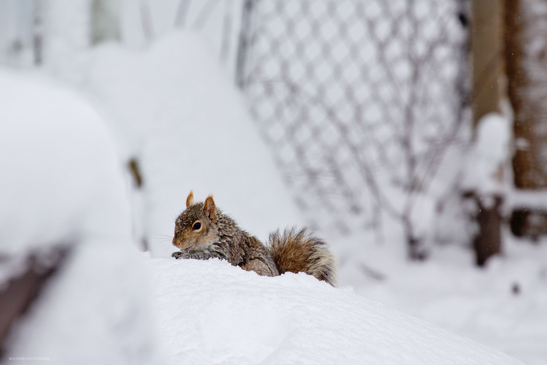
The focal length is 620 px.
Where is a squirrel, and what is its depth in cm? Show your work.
Location: (246, 247)
Endpoints: (176, 226), (335, 267)
Size in the image = sqrt((335 - 176)^2 + (267 - 226)^2) = 164 px
Physical size: about 24.0 cm
Distance from the camera = focal length * physical size / size in the image = 620 * 24.0 / 164 = 90.7 cm
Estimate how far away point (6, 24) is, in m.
1.31
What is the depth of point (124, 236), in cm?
45.6
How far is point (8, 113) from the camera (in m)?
0.44
